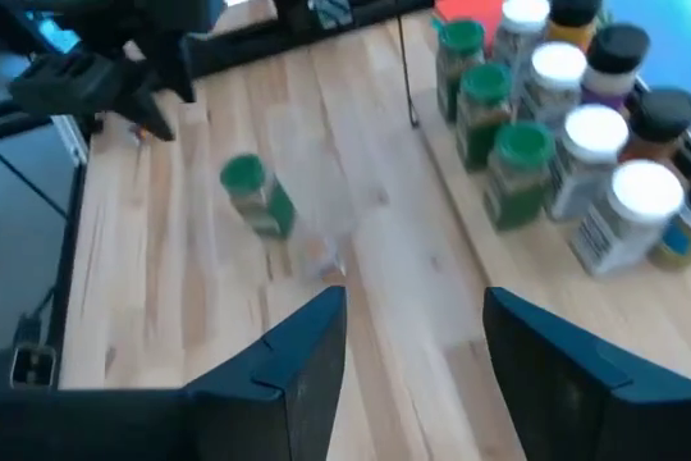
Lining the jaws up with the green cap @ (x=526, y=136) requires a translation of 10.4 cm right and 1.2 cm up.
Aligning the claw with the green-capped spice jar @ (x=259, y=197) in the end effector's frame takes 13.2 cm left and 5.9 cm down.
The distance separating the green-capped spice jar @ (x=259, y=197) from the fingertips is 33.9 cm.
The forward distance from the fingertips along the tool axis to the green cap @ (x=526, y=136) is 23.3 cm.
